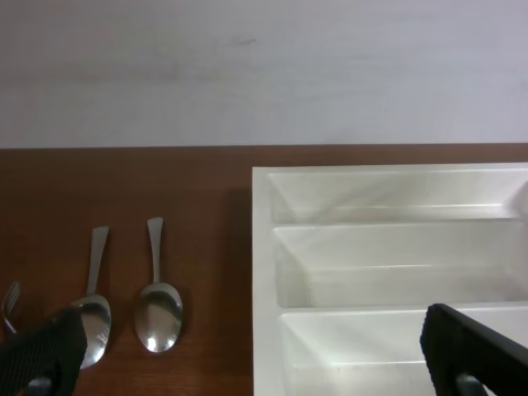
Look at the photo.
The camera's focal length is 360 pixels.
Compared with the jaws, the spoon @ (x=158, y=306) is off to the left.
Depth-wise, along the approach, the spoon @ (x=158, y=306) lies in front of the fingers by 15.9 centimetres.
